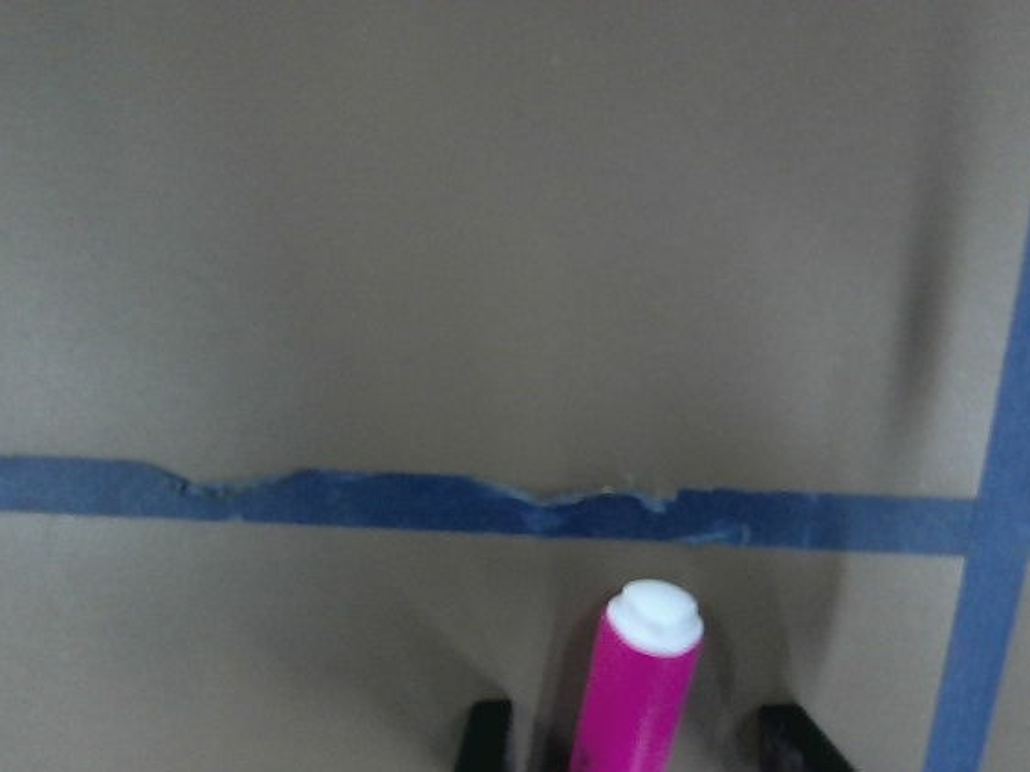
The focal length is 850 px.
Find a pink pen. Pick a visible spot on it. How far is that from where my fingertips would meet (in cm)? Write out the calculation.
Where the fingertips would meet: at (638, 747), depth ≈ 16.0 cm
Pink pen: at (638, 732), depth ≈ 13.6 cm
Ahead = object depth − fingertip depth = 13.6 − 16.0 = -2.4 cm
Right of the fingertips ≈ -0.2 cm
Down from the fingertips ≈ -1.1 cm
Total distance = √(ahead² + right² + down²) = √((-2.4)² + (-0.2)² + (-1.1)²) = 2.6 cm
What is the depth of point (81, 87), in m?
0.12
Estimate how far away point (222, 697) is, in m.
0.15
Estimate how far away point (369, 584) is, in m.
0.14
